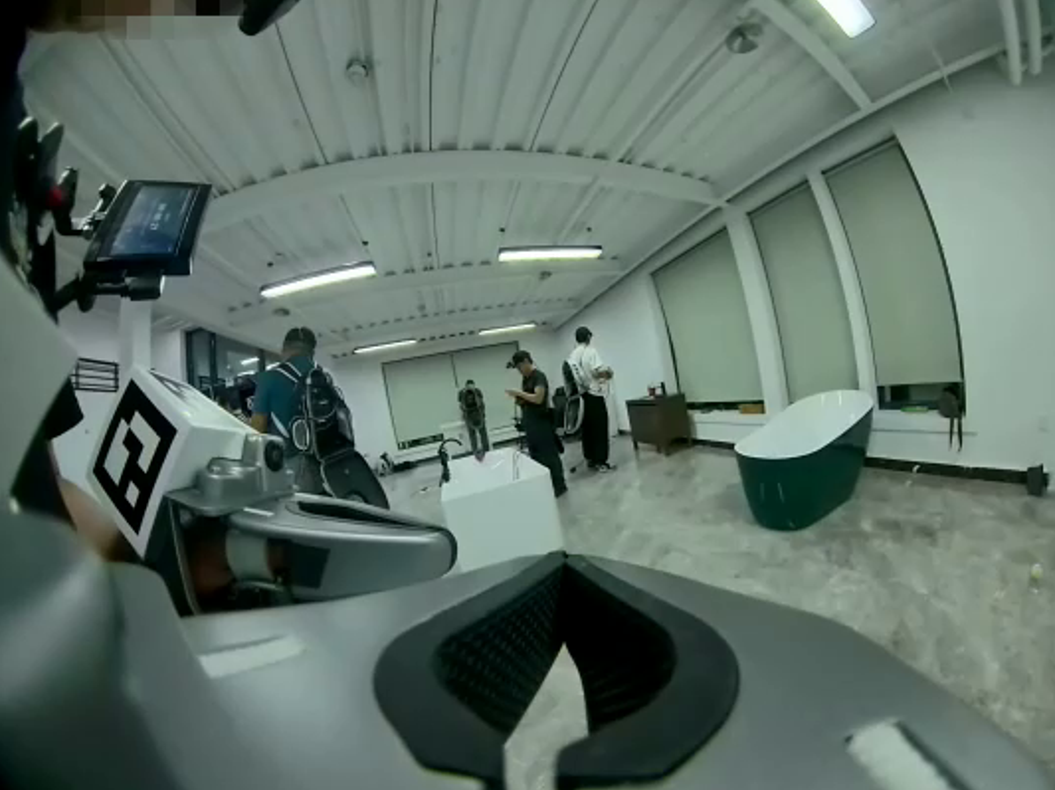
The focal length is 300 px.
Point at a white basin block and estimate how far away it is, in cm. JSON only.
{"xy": [497, 509], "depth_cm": 182.4}
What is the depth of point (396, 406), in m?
5.068
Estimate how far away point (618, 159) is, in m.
2.025
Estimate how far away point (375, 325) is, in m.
4.621
